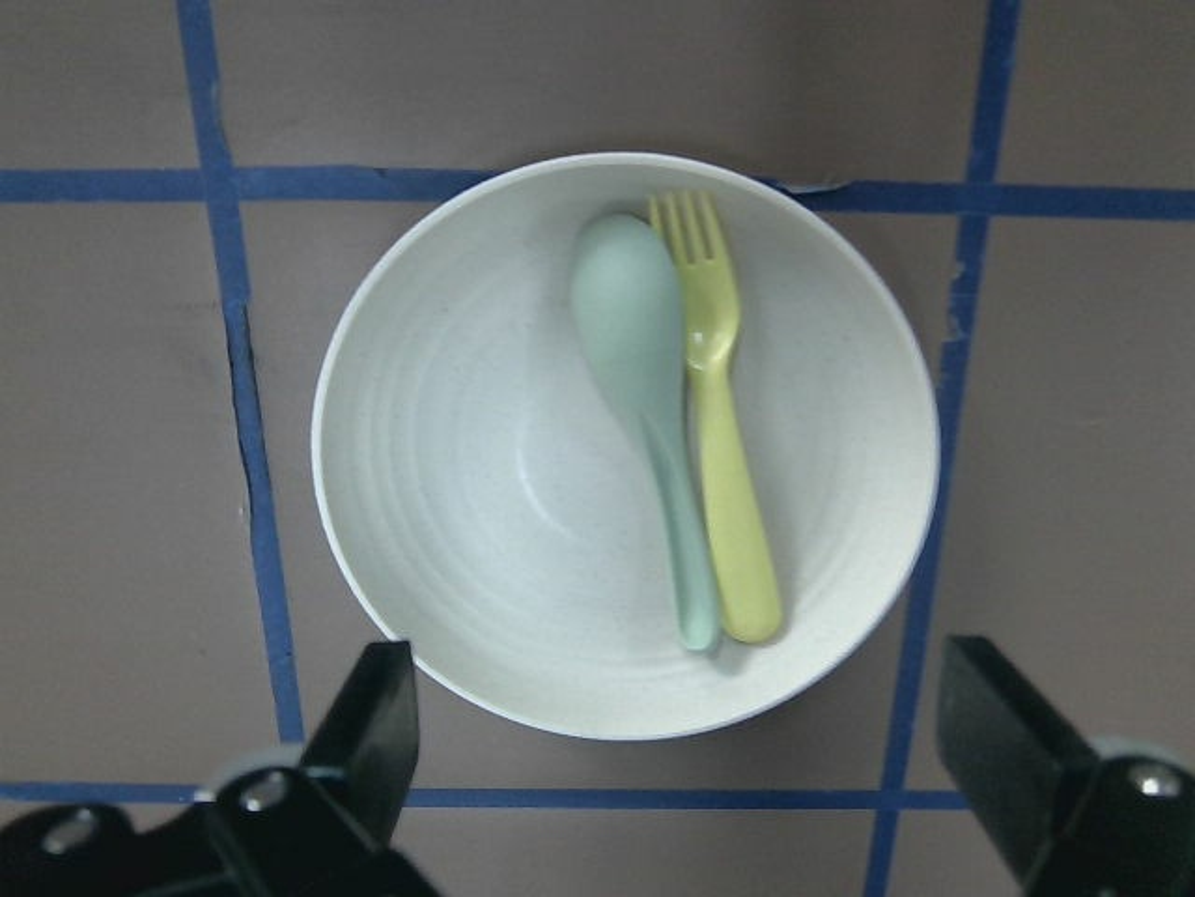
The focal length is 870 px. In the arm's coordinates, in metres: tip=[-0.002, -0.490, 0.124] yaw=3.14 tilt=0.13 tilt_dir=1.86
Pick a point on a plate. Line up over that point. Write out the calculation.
Plate: at (488, 499)
Spot straight below the gripper: (640, 428)
Error right in the picture: about -0.053 m
Error up in the picture: about -0.029 m
Picture right, in the arm's axes = (cos(yaw), sin(yaw)) = (cos(3.14), sin(3.14)) = (-1.000, 0.002)
Picture up, in the arm's axes = (-sin(yaw), cos(yaw)) = (-0.002, -1.000)
Move = error right * picture right + error up * picture up = -0.053 * (-1.000, 0.002) + (-0.029) * (-0.002, -1.000) = (0.053, 0.029) m
Target = tip + move = (-0.002, -0.490) + (0.053, 0.029) = (0.051, -0.461) m
Length of the move = sqrt(0.053^2 + 0.029^2) = 0.060 m
Lined up to begin with (within 0.02 m)? 0.060 >= 0.02, so no
